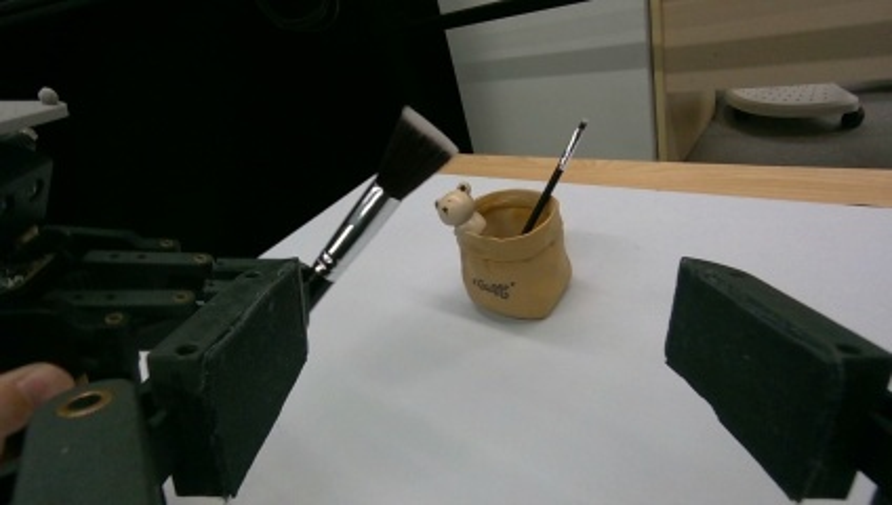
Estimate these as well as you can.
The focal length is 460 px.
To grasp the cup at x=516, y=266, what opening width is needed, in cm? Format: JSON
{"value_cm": 7.5}

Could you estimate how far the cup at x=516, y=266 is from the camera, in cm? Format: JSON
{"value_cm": 31.7}

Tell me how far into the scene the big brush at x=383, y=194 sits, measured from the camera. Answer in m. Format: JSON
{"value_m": 0.182}

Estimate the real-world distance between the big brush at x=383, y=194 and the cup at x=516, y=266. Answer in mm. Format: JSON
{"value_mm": 157}

